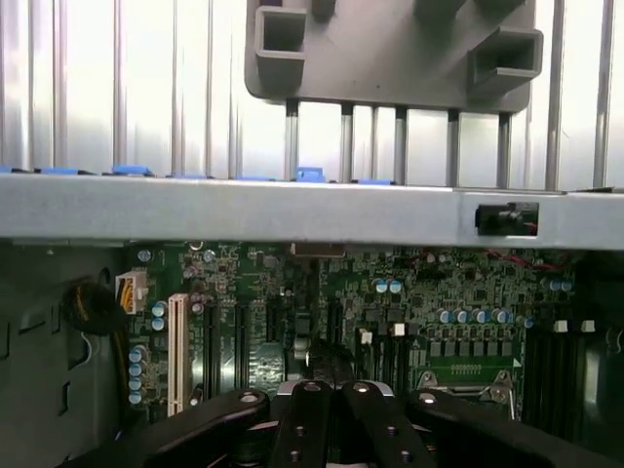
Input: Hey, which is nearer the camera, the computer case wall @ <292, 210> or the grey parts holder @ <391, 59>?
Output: The computer case wall sits closer.
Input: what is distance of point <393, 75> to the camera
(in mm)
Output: 273 mm or so.
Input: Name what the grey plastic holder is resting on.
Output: A ridged silver metal surface
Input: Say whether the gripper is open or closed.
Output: The gripper looks closed, with its dark fingers together at the bottom centre.
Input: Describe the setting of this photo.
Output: It is the inside of an open desktop computer or server, next to a ridged metallic surface.
